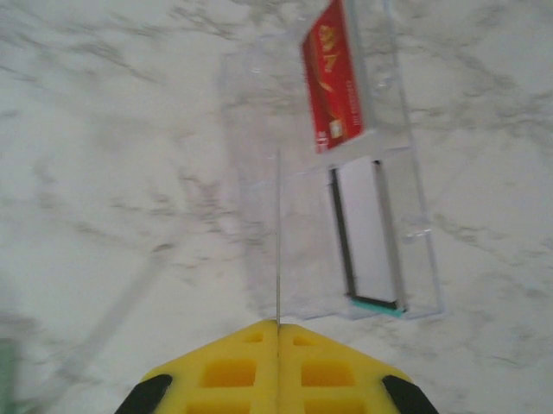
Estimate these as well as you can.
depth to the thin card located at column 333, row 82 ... 21.4 centimeters.
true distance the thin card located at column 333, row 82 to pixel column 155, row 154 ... 14.7 centimeters.
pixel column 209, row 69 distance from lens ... 28.1 centimeters.
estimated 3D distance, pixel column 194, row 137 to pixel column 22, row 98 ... 12.8 centimeters.
